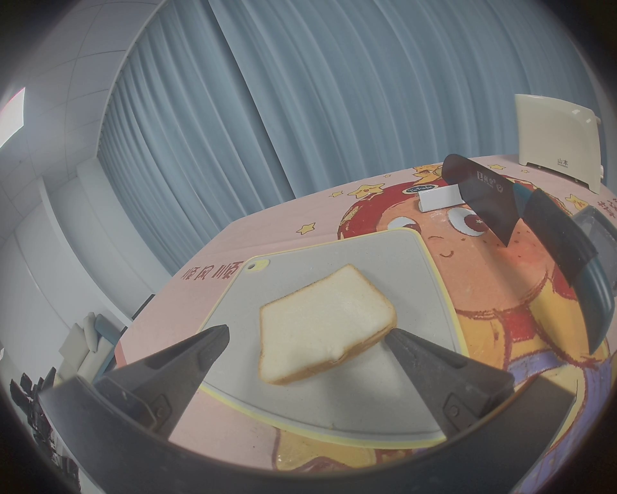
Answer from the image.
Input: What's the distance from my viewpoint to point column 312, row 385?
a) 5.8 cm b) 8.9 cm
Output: b
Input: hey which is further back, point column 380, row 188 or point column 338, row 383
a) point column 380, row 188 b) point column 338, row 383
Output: a
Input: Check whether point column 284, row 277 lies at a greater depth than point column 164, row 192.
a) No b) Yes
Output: a
